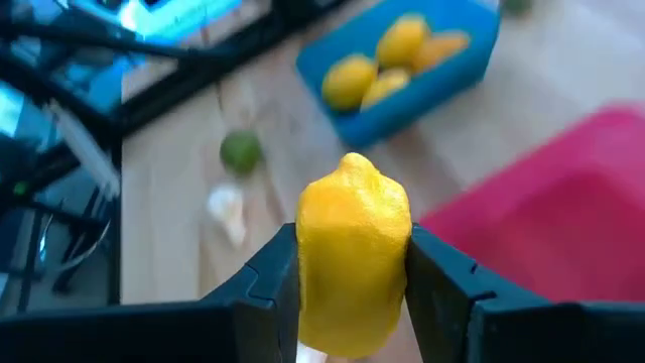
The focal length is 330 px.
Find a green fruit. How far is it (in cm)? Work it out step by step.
Location: (240, 150)
Endpoints: (227, 168), (253, 133)
Size in the image = √((253 − 227)² + (168 − 133)²) = 44 px
Physical size ≈ 5.2 cm
Depth = focal length × physical size ÷ size in the image = 330 × 5.2 ÷ 44 = 39.0 cm
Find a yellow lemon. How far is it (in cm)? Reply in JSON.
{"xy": [353, 217], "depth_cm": 9.2}
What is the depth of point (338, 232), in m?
0.091
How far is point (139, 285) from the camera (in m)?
0.388
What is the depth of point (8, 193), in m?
0.556
